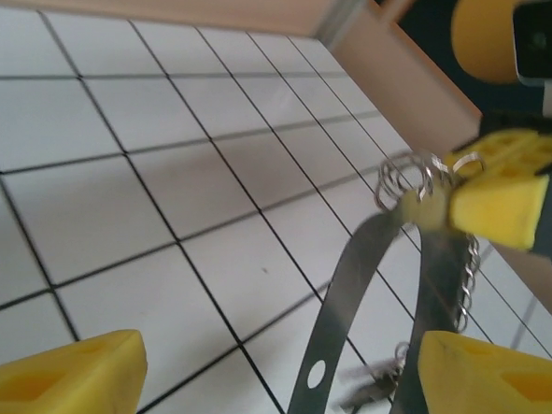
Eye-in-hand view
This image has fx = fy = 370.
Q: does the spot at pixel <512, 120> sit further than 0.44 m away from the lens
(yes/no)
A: no
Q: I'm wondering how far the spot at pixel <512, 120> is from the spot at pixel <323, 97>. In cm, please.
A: ~42.2 cm
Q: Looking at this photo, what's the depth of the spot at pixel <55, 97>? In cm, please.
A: That's 33.9 cm.
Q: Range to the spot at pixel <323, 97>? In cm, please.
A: Roughly 60.5 cm from the viewpoint.
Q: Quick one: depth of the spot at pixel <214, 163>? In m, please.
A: The spot at pixel <214, 163> sits about 0.394 m away.
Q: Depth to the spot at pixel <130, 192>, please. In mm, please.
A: Roughly 321 mm.
